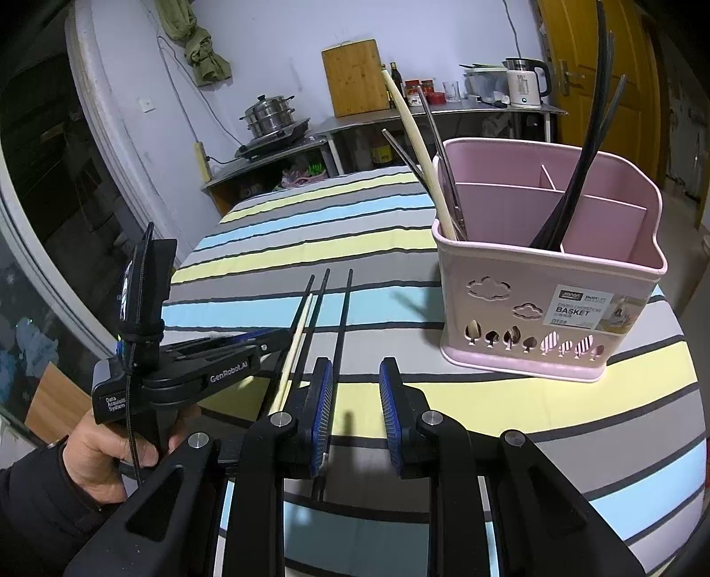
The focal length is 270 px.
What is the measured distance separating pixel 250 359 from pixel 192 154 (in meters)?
1.462

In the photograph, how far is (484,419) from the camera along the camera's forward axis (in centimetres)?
15.7

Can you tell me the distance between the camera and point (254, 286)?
346mm

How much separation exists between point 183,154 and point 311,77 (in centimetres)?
82.8

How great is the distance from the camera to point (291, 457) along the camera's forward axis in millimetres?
66

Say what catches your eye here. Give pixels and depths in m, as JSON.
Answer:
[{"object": "pink utensil basket", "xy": [546, 284], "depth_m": 0.115}, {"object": "chopsticks", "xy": [342, 320], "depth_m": 0.259}]

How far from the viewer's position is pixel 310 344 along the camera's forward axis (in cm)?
24.9

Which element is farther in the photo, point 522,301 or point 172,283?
point 172,283

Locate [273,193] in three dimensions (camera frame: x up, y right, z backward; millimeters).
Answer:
(256, -195, -617)

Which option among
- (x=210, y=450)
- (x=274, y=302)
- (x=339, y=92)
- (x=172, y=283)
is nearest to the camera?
(x=210, y=450)

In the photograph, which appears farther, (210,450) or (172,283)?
(172,283)

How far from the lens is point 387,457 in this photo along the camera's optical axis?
0.159 m

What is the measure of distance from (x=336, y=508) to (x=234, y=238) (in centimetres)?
47.8

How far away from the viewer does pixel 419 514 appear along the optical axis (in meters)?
0.124

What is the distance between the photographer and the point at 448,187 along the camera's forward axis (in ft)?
0.478

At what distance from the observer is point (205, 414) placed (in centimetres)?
22.1

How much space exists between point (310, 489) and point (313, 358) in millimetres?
114

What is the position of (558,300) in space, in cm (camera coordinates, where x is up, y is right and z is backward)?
(-0.2, 11.2, -11.8)
